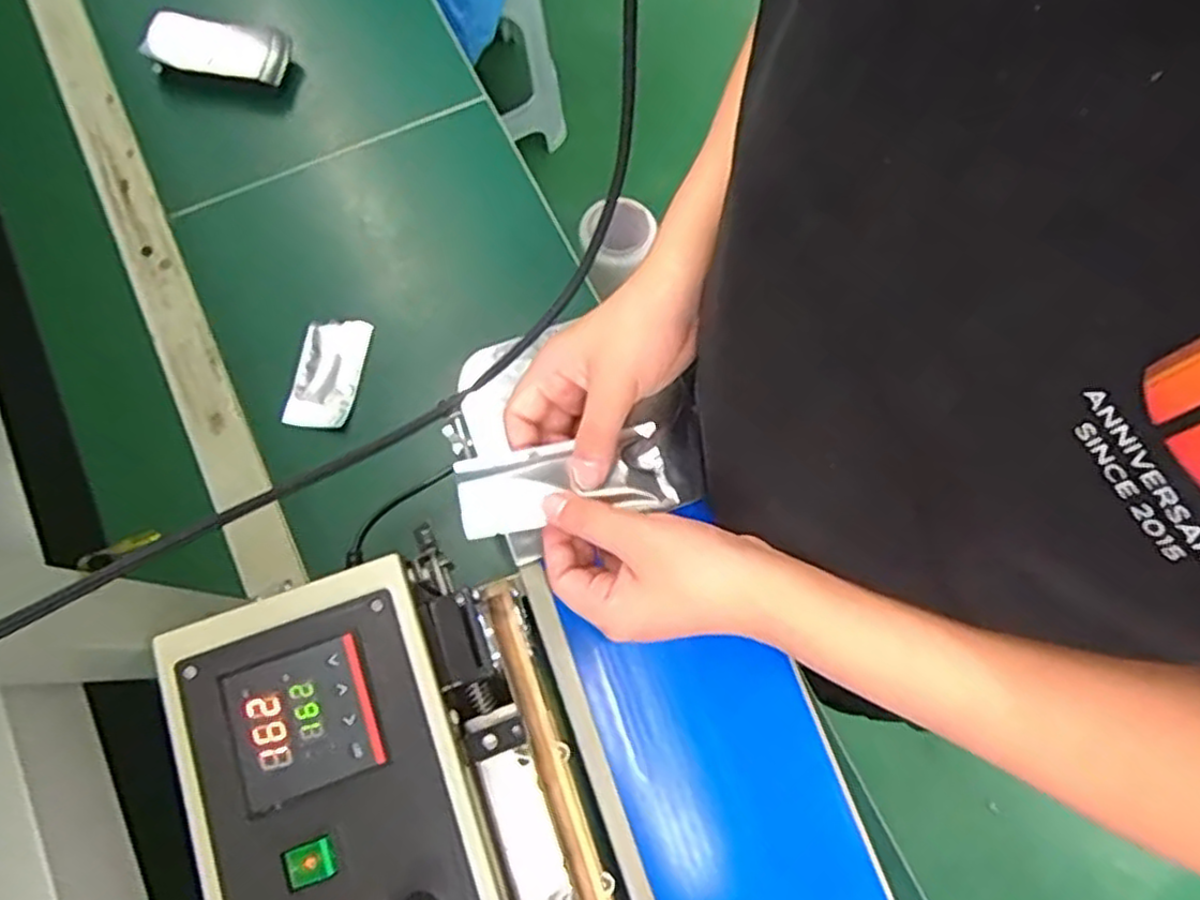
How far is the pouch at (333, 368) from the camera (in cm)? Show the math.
Edges: (343, 321), (313, 428)
Actual span ≈ 10.5 cm
Span in pixels = √((343 − 313)² + (428 − 321)²) = 111 px
Focal length ≈ 760 px
Distance from the camera = focal length × actual span / span in pixels = 760 × 10.5 / 111 = 71.9 cm
